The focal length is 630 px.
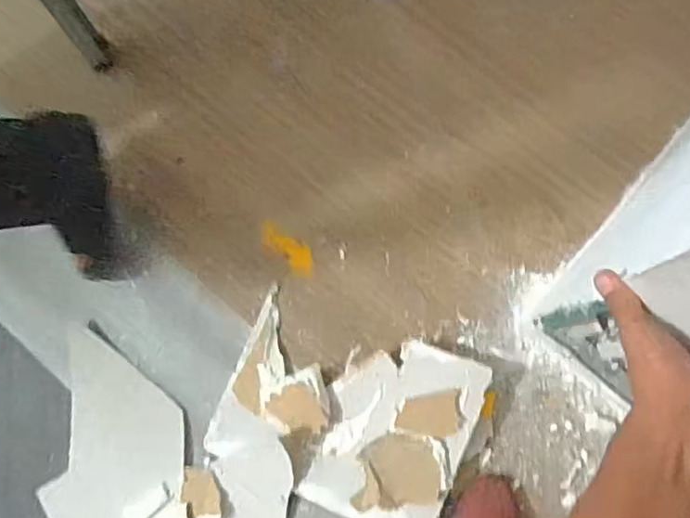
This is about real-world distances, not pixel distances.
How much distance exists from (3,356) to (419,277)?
80.7 cm

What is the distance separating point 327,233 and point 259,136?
23.4 centimetres

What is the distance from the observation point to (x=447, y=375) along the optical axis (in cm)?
101.1

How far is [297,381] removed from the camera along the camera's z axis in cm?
105.5

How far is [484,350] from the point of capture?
3.498 feet

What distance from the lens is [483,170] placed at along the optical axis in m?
1.12

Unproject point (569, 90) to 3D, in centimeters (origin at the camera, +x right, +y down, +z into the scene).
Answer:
(41.3, -30.9, 113.9)

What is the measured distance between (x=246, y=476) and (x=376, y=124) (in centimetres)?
66.4

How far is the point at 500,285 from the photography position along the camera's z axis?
1082 mm

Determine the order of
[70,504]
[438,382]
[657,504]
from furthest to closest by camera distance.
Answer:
[70,504] → [438,382] → [657,504]

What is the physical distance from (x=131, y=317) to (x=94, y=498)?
0.32 meters

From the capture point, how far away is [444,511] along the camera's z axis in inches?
39.93

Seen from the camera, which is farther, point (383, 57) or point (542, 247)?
point (383, 57)

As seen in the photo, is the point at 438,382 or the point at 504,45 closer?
the point at 438,382

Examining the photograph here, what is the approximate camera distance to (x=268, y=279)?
1.15 meters

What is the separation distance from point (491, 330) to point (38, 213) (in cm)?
82.1

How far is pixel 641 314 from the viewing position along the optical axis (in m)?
0.42

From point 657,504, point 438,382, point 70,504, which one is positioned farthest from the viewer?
point 70,504

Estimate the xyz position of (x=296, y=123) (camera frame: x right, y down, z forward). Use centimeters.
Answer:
(-8.9, -25.2, 120.4)

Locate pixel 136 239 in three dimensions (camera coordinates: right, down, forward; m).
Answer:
(-0.382, -0.034, 1.200)

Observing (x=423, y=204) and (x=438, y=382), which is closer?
(x=438, y=382)

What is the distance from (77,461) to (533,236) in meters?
0.90

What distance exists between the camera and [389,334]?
109.5 cm
